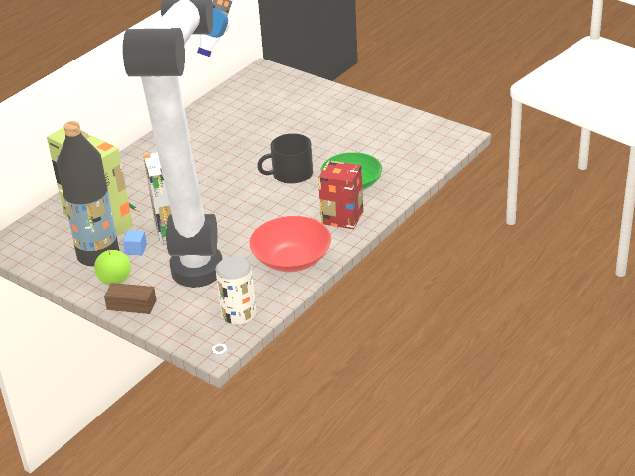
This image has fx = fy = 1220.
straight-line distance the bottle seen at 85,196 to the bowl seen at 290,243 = 0.42 meters.
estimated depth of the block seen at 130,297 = 2.35 meters.
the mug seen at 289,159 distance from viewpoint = 2.65 meters.
